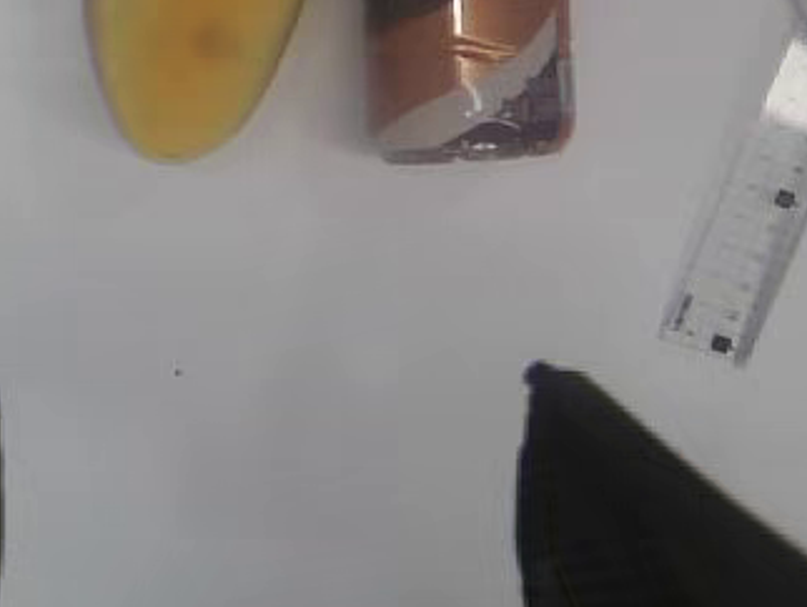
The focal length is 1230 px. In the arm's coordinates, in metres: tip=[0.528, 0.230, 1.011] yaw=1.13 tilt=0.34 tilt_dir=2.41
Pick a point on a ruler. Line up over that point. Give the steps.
Ruler: at (758, 216)
Where the gripper would land: (167, 205)
Offset right in the image ≈ 0.186 m
Offset up in the image ≈ -0.004 m
Image right, in the arm's axes = (cos(yaw), sin(yaw)) = (cos(1.13), sin(1.13)) = (0.427, 0.904)
Image up, in the arm's axes = (-sin(yaw), cos(yaw)) = (-0.904, 0.427)
Move = offset right · image right + offset up · image up = 0.186 · (0.427, 0.904) + (-0.004) · (-0.904, 0.427) = (0.083, 0.166) m
New position = tip + move = (0.528, 0.230) + (0.083, 0.166) = (0.611, 0.396) m
Length of the move = √(0.083² + 0.166²) = 0.186 m
Lined up before the move (within 0.02 m)? 0.186 ≥ 0.02, so no
